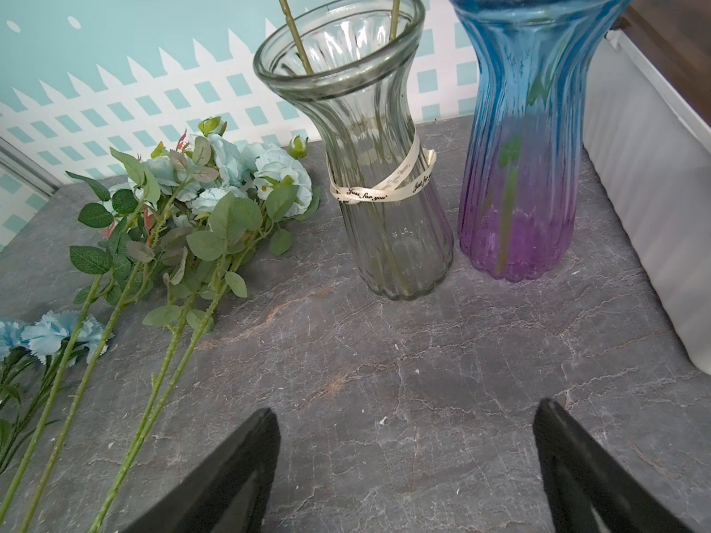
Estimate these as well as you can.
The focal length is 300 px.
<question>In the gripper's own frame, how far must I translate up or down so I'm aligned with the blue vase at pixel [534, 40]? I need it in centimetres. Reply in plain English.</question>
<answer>It's 11.2 cm up in the gripper's frame.</answer>
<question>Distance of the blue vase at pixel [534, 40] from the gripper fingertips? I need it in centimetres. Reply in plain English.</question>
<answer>About 17.2 cm.</answer>
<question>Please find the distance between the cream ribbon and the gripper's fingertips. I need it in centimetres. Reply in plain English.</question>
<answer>Estimated at 15.2 cm.</answer>
